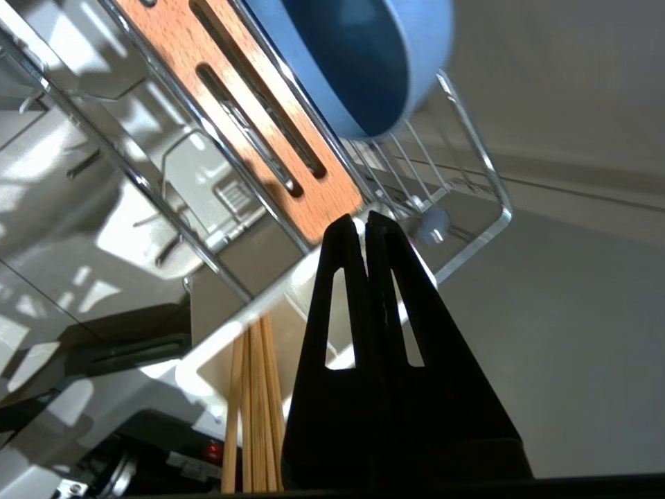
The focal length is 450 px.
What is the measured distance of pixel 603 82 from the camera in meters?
0.314

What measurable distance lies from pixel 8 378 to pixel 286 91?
802 mm

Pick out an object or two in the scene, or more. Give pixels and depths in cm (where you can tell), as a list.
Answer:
- light-blue bowl (363,62)
- slotted wooden strip (251,118): 23.1 cm

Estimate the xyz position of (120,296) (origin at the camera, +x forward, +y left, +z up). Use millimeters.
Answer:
(778, 376, -82)

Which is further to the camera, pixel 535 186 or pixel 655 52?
pixel 535 186

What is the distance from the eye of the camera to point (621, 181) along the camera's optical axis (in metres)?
0.365

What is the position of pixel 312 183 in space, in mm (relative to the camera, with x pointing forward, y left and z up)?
(250, 12, 37)

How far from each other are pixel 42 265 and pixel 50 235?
2.04 inches

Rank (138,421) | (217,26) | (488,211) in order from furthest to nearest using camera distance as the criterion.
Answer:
1. (138,421)
2. (488,211)
3. (217,26)

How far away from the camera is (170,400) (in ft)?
2.001

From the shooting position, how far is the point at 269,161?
0.239 meters

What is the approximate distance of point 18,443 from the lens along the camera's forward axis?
22.14 inches

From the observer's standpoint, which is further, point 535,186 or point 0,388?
point 0,388

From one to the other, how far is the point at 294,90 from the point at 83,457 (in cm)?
60.0

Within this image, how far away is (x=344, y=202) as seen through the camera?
0.259 m

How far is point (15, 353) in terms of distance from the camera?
745 millimetres

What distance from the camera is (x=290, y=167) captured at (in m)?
0.244

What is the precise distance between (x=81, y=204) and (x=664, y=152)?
0.770 metres
